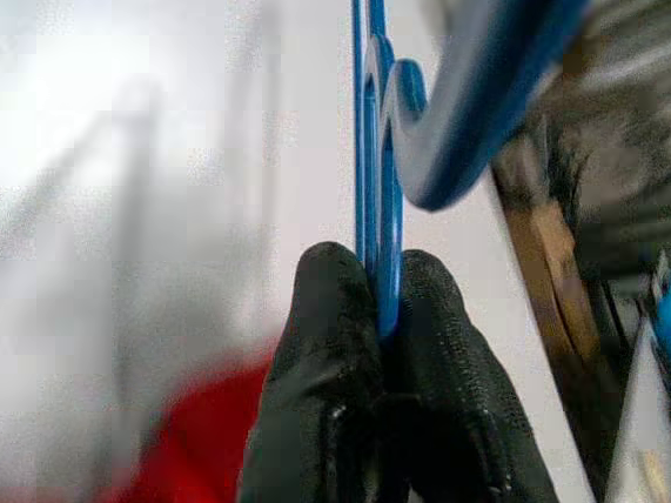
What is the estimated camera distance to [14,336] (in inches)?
6.64

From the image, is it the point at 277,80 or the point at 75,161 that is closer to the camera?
the point at 75,161

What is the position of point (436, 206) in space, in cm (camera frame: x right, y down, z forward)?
(1.2, -0.6, 5.8)

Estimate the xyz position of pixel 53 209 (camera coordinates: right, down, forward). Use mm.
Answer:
(-113, -17, 187)

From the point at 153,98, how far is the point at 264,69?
0.299 ft

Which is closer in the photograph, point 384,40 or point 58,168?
point 384,40

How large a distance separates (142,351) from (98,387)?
22mm

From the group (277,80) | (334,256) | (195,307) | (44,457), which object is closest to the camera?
(334,256)

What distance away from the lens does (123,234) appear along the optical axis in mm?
208

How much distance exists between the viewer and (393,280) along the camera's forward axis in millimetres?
75

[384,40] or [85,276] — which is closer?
[384,40]

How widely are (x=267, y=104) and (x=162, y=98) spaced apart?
0.07 meters

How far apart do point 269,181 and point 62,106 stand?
0.12m

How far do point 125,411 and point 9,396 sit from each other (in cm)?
4.2

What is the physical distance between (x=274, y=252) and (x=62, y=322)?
11.8 cm

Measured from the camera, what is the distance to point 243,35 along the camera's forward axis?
29.3 centimetres

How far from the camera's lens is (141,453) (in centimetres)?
19.4

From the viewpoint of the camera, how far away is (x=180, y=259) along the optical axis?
0.23m

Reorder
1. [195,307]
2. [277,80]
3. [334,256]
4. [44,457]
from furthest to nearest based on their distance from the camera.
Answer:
1. [277,80]
2. [195,307]
3. [44,457]
4. [334,256]

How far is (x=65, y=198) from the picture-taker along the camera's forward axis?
0.19 m

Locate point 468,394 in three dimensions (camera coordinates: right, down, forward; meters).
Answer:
(0.017, 0.018, 0.062)

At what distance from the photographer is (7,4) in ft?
0.62

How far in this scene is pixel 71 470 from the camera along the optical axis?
0.569ft
